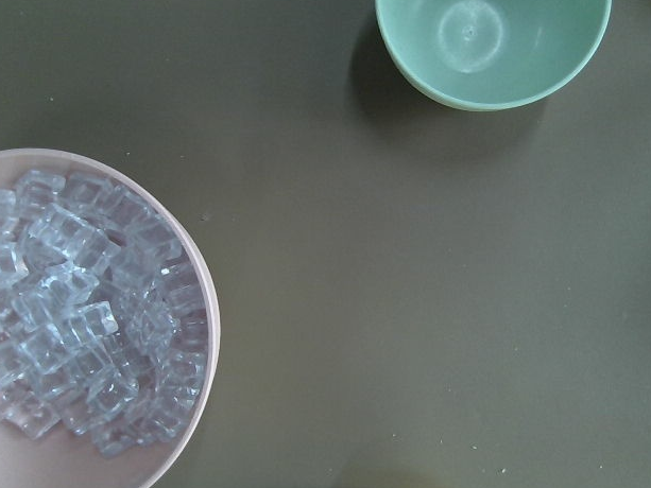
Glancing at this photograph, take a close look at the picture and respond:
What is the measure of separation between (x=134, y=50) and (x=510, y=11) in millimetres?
263

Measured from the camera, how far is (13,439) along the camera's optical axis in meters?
0.304

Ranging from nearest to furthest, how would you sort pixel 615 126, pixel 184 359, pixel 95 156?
pixel 184 359, pixel 615 126, pixel 95 156

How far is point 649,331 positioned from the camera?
330mm

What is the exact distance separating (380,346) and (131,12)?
0.298 m

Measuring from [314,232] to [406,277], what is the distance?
71mm

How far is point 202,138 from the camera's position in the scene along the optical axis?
1.149 feet

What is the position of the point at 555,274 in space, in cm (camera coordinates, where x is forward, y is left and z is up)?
(33.4, -15.7, -2.1)

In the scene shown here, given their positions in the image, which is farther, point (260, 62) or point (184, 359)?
point (260, 62)

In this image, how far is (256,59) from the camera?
1.143 feet

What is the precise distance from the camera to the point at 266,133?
34.8 cm

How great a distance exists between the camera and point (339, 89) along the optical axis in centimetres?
34.5

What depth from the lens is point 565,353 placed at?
333 millimetres

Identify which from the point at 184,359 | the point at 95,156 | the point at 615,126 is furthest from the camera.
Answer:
the point at 95,156

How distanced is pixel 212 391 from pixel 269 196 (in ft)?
0.474

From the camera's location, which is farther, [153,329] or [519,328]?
[519,328]

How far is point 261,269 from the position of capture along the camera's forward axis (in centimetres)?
34.7

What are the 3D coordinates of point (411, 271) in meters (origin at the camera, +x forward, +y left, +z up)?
(0.340, -0.060, -0.019)

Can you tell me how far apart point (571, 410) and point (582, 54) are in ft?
0.751

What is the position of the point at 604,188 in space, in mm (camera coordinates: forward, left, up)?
(333, -189, 38)

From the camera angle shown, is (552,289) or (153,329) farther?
(552,289)

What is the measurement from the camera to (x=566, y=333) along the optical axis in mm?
333

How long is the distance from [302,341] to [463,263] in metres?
0.124
